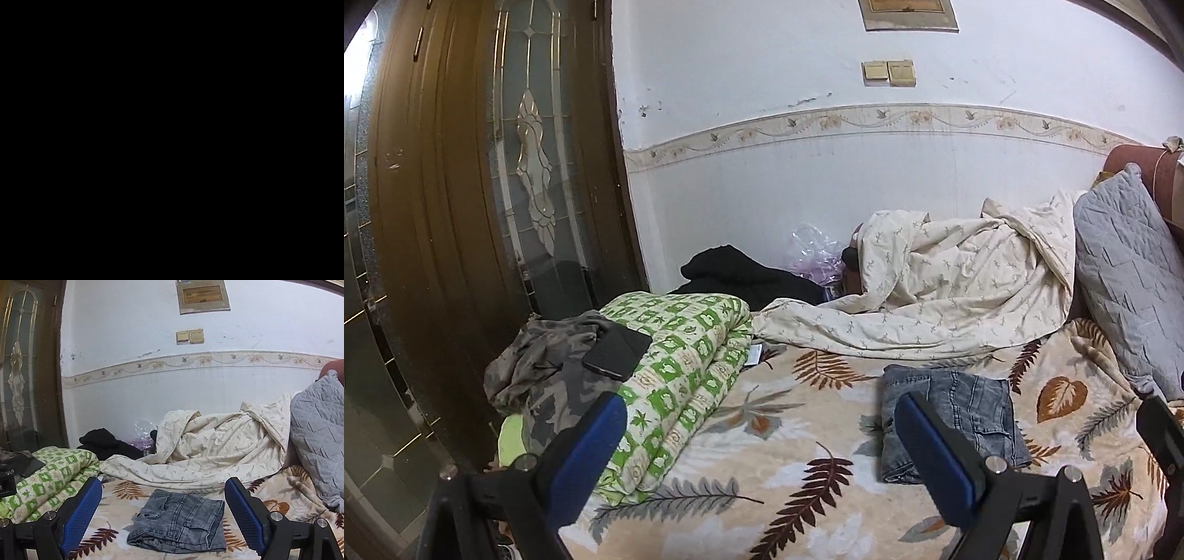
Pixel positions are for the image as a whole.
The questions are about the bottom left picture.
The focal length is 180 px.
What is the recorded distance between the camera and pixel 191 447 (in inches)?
30.10

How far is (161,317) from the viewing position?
1037 millimetres

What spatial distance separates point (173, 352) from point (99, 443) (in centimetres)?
69.3

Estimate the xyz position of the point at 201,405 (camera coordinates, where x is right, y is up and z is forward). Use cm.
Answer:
(17.5, 8.6, 105.7)

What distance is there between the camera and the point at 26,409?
3.072ft

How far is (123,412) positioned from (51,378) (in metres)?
0.67

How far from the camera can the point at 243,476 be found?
62.4cm

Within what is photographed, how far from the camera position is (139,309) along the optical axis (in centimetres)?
106.4

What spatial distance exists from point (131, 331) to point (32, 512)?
1.17m

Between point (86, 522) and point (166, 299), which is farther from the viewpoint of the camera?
point (166, 299)

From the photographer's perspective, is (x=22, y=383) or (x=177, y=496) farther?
(x=22, y=383)

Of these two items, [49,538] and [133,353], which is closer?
[49,538]

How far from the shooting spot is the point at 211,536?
33.7 cm

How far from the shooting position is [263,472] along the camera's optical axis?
2.013 ft

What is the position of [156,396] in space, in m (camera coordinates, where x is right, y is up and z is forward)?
(-0.098, 0.148, 1.126)

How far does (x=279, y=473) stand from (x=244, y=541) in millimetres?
386

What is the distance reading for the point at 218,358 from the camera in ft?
3.24

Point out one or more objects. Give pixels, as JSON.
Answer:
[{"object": "grey pillow", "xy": [335, 443]}]
